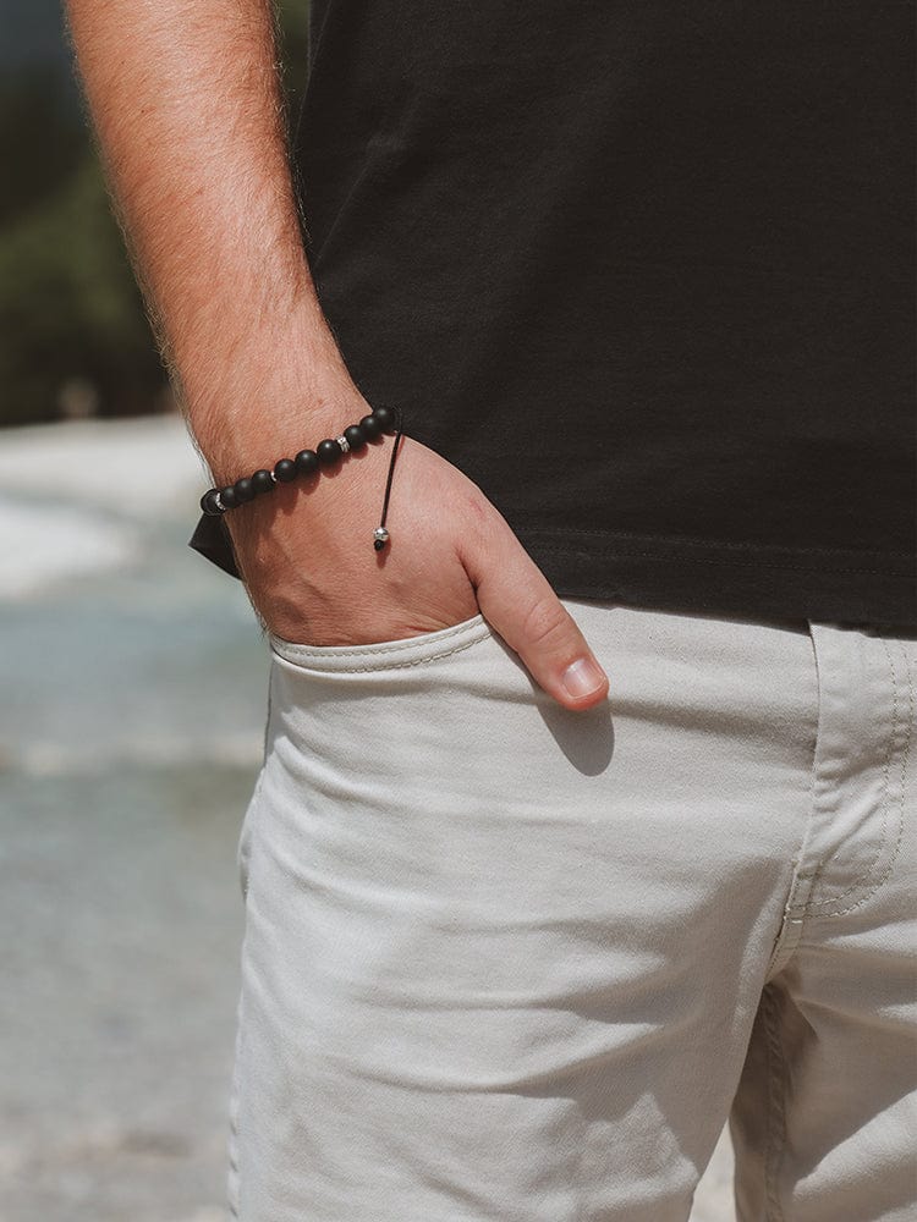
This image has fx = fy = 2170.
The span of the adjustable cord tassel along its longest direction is five centimetres.
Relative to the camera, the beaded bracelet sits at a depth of seventy-five centimetres.
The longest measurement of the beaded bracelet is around seven centimetres.
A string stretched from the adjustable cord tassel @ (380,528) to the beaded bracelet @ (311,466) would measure three centimetres.
